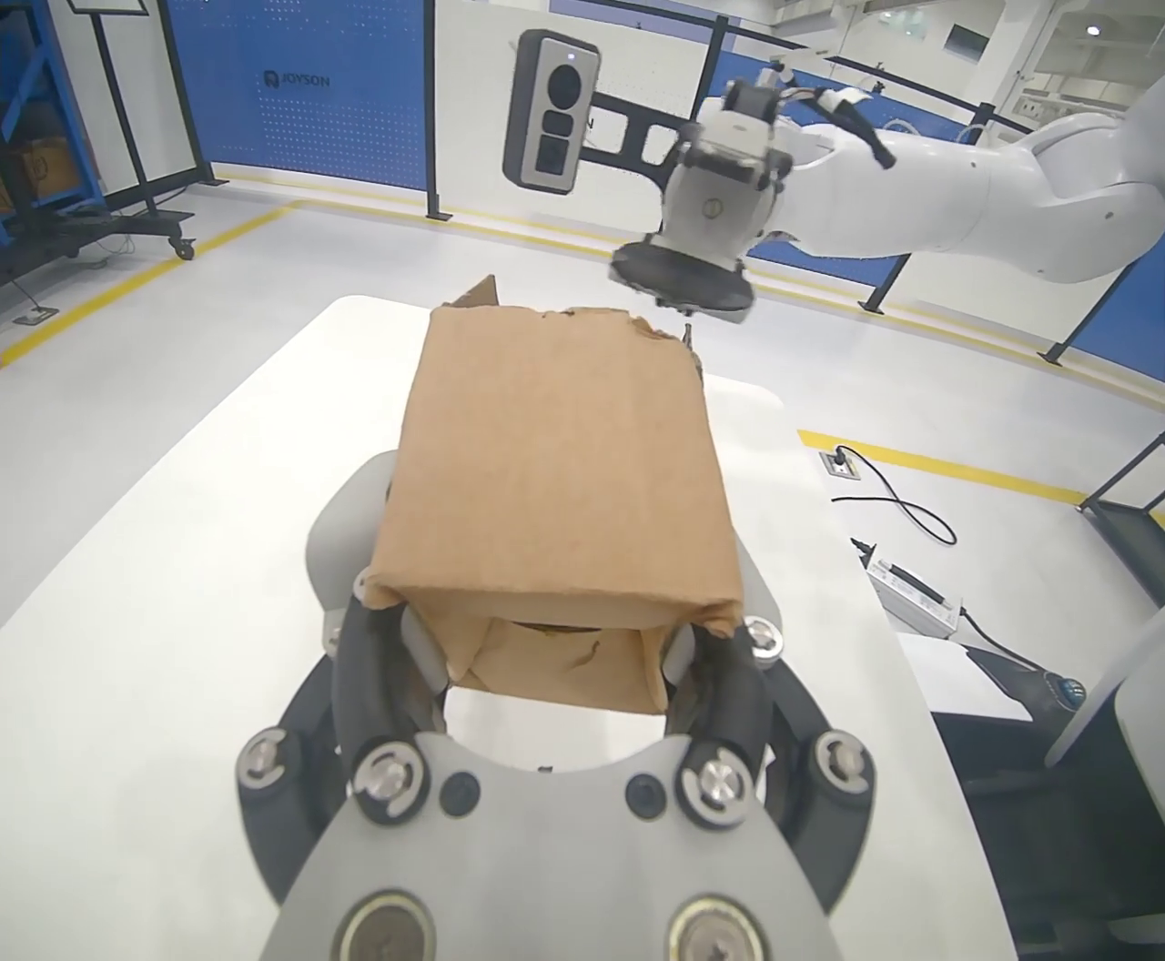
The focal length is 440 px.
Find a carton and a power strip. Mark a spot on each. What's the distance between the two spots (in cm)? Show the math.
Carton: at (555, 453), depth ≈ 9.2 cm
Power strip: at (912, 593), depth ≈ 108.6 cm
Offset in the image plane ≈ 96.3 cm
Depth offset = 108.6 - 9.2 = 99.4 cm
Distance = √(offset in the image plane² + depth offset²) = √(96.3² + 99.4²) = 138.4 cm
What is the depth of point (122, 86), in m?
1.93
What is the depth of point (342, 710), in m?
0.07
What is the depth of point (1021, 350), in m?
2.76
